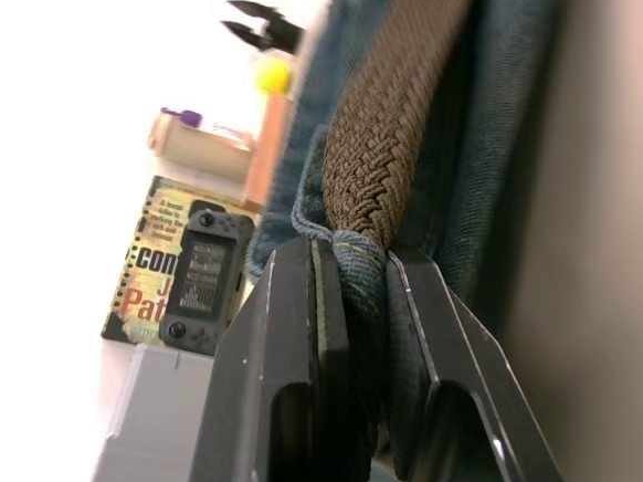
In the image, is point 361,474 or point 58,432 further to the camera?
point 58,432

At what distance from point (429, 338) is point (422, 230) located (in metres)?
0.047

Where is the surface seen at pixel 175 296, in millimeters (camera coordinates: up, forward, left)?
(-75, 576, 197)

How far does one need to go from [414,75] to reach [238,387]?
0.086 meters

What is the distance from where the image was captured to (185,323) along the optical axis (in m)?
0.558

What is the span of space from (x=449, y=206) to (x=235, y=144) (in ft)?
1.919

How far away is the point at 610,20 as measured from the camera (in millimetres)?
123

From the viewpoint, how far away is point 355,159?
95 mm

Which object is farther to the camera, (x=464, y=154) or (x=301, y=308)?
(x=464, y=154)

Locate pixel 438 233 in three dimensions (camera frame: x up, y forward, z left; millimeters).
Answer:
(2, 108, -29)

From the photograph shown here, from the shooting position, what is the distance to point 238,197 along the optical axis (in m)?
0.685

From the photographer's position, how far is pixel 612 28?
122mm

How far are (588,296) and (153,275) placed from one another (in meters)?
0.589

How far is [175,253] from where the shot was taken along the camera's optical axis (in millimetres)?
622

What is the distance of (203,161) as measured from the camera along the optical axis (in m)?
0.671

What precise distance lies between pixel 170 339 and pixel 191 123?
0.316 meters

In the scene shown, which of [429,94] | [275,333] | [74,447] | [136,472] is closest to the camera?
[275,333]

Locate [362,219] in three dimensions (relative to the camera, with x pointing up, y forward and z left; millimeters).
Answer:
(4, 85, -8)

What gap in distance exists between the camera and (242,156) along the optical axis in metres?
0.665

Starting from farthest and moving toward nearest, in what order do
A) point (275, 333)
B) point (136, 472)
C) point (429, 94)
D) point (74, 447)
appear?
point (74, 447) → point (136, 472) → point (429, 94) → point (275, 333)

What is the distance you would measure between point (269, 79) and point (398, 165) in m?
0.700

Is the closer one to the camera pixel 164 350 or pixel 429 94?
pixel 429 94

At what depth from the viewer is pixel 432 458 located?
0.201 feet
